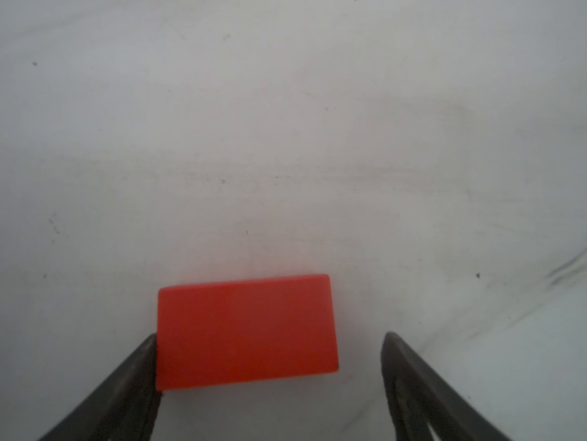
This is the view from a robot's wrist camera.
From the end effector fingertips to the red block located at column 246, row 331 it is 1.6 cm.
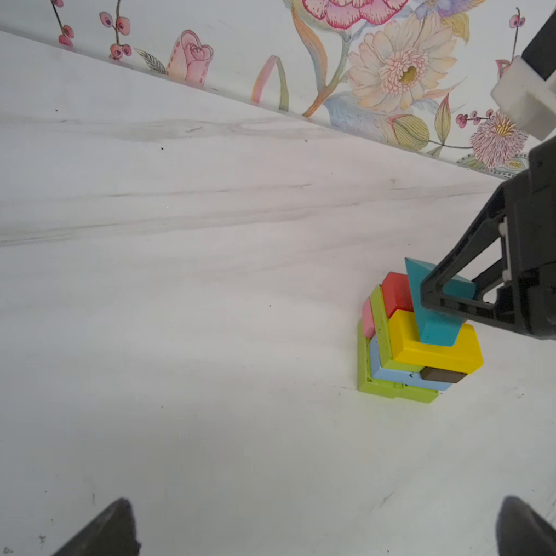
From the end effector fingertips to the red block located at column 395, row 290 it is 18.8 cm.
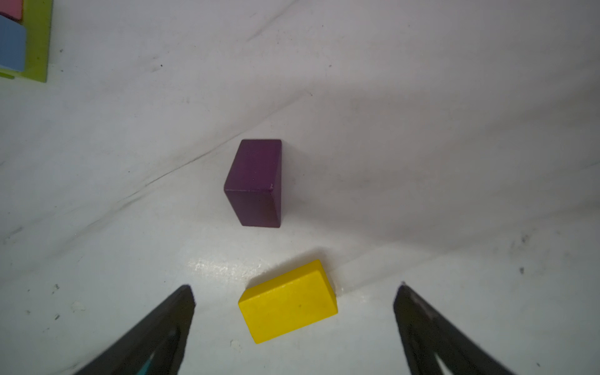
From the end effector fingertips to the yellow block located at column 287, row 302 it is 4.9 cm.
